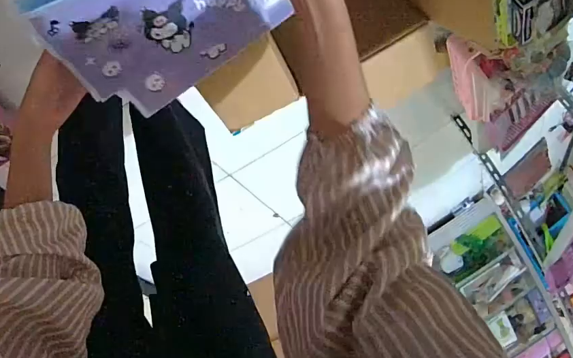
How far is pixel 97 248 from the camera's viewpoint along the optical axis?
54.7 cm

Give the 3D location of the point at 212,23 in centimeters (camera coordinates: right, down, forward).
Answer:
(-7.4, -15.9, 40.5)

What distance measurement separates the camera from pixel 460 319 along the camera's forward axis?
248 mm

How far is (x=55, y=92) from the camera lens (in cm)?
35.0

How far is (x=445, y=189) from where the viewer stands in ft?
5.934

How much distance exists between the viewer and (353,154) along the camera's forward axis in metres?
0.311

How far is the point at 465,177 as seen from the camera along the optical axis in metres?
1.849

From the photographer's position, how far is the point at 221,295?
1.728ft

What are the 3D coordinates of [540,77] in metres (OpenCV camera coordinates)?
(0.575, -0.181, 0.787)

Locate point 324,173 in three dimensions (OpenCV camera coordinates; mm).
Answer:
(28, -4, 315)

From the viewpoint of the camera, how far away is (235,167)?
117.7cm

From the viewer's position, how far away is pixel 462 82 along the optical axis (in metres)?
0.803
